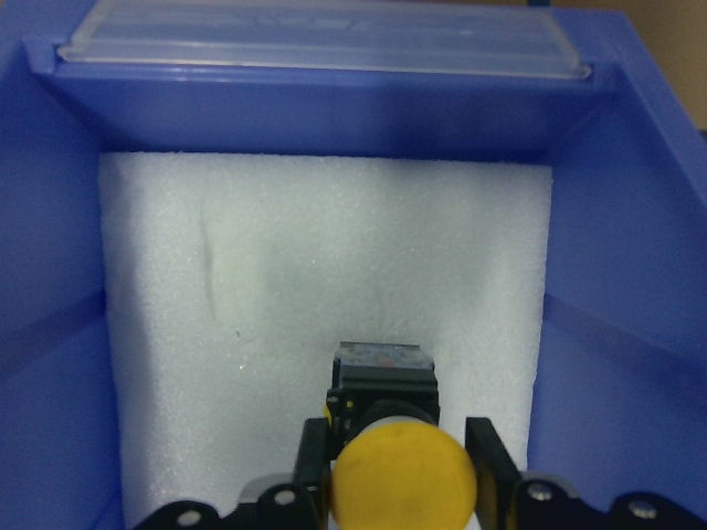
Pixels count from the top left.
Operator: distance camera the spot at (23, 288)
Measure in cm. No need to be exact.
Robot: ~15 cm.
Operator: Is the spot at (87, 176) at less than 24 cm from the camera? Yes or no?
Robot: Yes.
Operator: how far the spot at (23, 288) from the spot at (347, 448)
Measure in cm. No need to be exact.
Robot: ~10 cm.
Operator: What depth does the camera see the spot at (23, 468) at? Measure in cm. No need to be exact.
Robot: ~15 cm.
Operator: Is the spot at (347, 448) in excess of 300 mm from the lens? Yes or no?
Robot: No.
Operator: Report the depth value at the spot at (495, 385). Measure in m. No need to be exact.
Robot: ~0.21 m.
